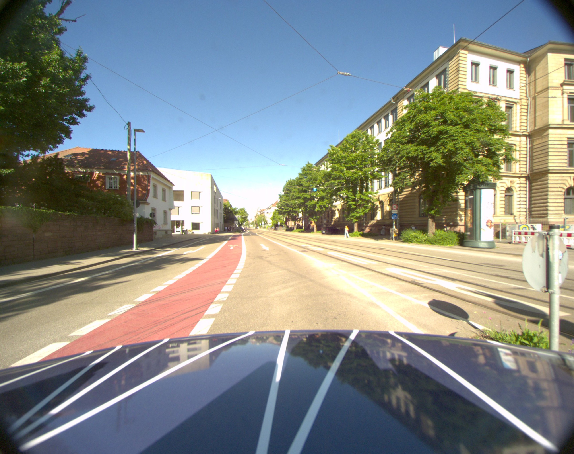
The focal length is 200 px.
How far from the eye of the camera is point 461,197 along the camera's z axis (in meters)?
19.9

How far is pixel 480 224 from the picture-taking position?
13547mm

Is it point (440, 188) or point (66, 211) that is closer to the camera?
point (66, 211)

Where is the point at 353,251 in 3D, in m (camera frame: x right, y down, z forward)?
(4.20, 1.44, 12.87)

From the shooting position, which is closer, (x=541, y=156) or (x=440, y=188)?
(x=440, y=188)

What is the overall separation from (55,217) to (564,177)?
41709mm

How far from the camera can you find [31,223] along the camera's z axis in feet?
30.8

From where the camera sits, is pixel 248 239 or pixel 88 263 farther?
pixel 248 239

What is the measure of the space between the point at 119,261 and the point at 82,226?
4112 mm

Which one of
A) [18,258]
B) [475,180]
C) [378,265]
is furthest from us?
[475,180]

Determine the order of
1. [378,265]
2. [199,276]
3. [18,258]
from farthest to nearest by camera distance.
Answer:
[18,258]
[378,265]
[199,276]

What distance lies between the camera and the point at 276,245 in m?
17.5

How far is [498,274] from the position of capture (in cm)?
680

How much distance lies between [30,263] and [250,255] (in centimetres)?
1018

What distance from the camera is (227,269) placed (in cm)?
832

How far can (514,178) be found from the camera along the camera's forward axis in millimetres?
21722

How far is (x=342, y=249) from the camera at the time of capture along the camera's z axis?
13963 millimetres

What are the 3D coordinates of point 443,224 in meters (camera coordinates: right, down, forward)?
(16.42, -0.47, 21.36)

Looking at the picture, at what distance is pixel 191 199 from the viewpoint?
4467cm

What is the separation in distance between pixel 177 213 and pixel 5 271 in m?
39.0

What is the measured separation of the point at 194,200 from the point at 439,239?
145 feet

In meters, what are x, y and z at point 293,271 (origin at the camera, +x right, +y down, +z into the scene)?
(0.23, 1.60, 7.74)

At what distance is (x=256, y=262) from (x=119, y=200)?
44.4 feet
